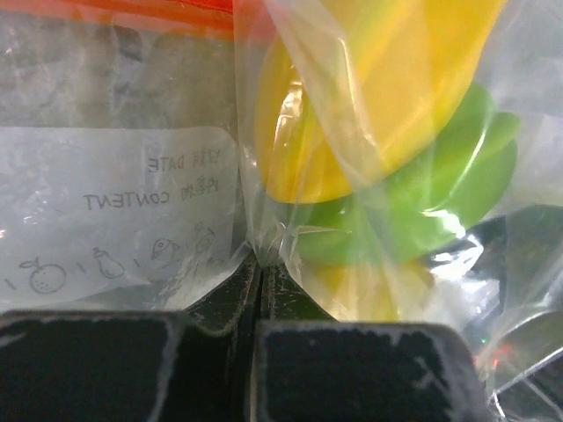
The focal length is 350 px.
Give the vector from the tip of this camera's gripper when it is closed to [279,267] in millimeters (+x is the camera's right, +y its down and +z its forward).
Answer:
(-2, -1, -34)

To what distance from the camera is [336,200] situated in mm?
132

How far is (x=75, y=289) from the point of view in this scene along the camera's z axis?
0.100 metres

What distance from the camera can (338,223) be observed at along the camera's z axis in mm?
135

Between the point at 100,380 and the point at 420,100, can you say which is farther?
the point at 420,100

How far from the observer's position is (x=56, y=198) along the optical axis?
0.293 ft

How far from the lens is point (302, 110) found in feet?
0.402

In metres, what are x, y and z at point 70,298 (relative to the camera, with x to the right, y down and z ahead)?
(-0.062, 0.025, 0.100)

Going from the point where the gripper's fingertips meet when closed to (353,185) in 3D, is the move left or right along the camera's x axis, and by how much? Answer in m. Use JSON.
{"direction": "right", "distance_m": 0.026}

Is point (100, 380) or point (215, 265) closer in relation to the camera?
point (100, 380)

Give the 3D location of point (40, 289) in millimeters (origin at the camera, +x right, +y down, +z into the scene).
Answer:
(-67, 21, 95)

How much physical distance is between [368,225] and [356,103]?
0.048 metres

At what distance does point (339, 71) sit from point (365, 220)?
57mm

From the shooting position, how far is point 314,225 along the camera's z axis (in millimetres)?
135

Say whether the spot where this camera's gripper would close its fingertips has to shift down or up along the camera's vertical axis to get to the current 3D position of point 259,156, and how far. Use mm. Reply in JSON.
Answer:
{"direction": "up", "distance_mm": 40}

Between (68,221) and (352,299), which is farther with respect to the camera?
(352,299)

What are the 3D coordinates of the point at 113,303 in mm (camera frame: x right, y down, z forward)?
(-54, 29, 109)

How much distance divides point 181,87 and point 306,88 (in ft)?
0.141

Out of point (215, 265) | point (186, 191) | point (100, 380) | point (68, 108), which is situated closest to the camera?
point (100, 380)

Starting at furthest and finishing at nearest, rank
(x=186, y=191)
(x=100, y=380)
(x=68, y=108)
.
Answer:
1. (x=186, y=191)
2. (x=68, y=108)
3. (x=100, y=380)

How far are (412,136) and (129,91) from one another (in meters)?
0.097

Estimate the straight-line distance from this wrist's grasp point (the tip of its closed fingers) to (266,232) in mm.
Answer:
17

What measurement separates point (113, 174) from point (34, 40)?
3.5 centimetres

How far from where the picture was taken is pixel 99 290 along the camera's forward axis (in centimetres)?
10.5

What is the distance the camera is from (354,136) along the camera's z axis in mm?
126

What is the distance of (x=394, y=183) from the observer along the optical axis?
14.1 centimetres
